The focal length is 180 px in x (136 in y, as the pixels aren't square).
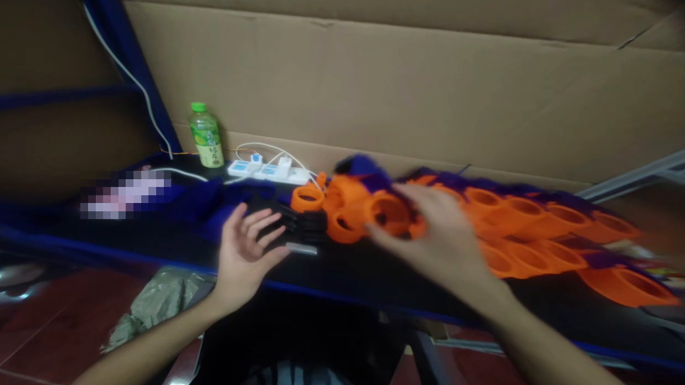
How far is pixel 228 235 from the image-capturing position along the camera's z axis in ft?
0.663

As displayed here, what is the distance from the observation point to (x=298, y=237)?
13.52 inches

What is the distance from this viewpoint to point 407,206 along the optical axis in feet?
0.844

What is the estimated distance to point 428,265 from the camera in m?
0.211

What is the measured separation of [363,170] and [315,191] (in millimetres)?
187

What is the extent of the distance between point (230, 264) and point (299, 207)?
0.226 metres

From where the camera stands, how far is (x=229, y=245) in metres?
0.196

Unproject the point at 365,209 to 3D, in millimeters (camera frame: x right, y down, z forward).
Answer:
(28, 28, 249)

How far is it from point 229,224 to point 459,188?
0.534 metres

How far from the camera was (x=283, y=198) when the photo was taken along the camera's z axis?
42.4 cm

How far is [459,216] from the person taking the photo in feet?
0.746

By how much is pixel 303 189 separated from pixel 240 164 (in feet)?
0.687

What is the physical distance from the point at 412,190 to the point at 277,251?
0.184 metres

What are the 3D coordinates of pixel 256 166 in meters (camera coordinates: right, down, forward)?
(-0.231, -0.094, 0.440)

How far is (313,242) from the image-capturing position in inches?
13.78

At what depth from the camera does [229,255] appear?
18.9 cm

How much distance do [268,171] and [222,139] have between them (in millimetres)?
171

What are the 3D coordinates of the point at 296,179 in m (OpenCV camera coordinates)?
(-0.124, -0.048, 0.476)
